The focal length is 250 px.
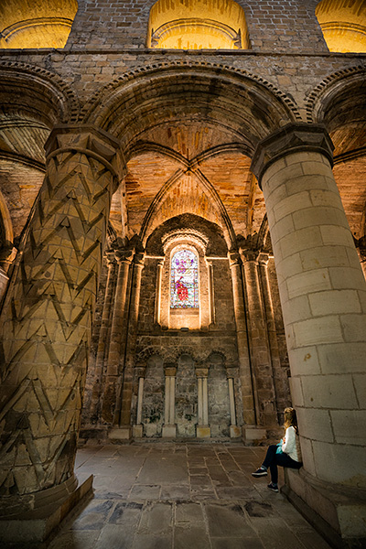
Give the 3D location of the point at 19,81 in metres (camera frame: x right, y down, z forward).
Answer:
(-2.96, -3.49, 4.56)

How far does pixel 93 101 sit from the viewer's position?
14.1ft

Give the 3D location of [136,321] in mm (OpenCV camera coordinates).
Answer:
(-1403, 1430, 7645)

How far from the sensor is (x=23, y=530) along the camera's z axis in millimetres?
1945

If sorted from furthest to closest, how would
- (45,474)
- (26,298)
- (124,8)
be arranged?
(124,8)
(26,298)
(45,474)

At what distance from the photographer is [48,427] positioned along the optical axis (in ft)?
7.84

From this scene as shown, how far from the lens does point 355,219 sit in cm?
864

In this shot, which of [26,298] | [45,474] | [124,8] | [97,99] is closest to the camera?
[45,474]

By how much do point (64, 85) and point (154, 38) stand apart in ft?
12.7

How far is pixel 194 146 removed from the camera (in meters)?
7.06

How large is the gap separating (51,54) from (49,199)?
374 centimetres

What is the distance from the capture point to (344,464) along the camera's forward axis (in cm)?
222

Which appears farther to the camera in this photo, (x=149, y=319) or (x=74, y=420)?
(x=149, y=319)

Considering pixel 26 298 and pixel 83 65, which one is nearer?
pixel 26 298

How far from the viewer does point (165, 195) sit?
8461mm

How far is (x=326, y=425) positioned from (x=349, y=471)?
14.3 inches

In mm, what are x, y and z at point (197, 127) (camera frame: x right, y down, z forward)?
(366, -3790, 6500)

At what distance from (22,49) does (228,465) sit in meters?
8.54

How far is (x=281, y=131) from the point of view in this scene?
3.86 meters

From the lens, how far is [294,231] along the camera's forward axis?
3.15 metres

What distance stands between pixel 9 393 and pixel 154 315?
5844 mm

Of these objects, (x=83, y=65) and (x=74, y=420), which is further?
(x=83, y=65)

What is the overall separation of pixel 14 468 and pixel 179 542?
1529 mm
